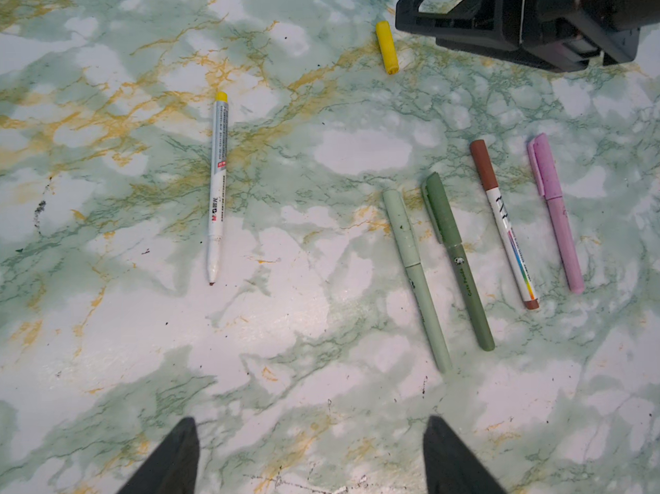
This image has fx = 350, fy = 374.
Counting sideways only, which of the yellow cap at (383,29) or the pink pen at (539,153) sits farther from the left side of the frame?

the pink pen

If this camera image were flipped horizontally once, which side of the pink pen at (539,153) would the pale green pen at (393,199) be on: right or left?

right

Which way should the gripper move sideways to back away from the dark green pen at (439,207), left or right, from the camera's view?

left

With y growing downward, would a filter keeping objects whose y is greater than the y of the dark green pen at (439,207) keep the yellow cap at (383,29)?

no

